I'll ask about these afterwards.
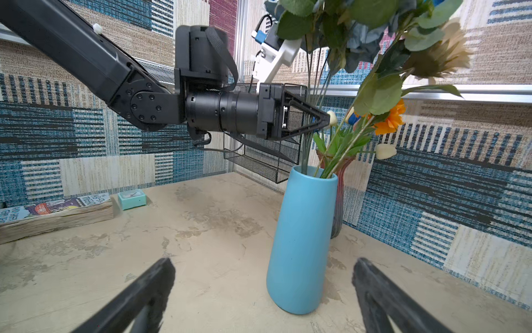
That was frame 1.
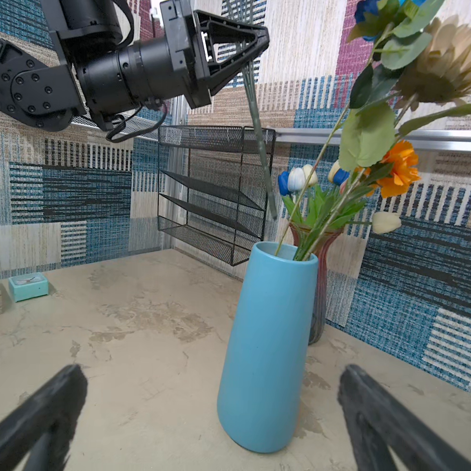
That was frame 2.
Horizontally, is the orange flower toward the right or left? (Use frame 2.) right
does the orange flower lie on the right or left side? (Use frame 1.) right
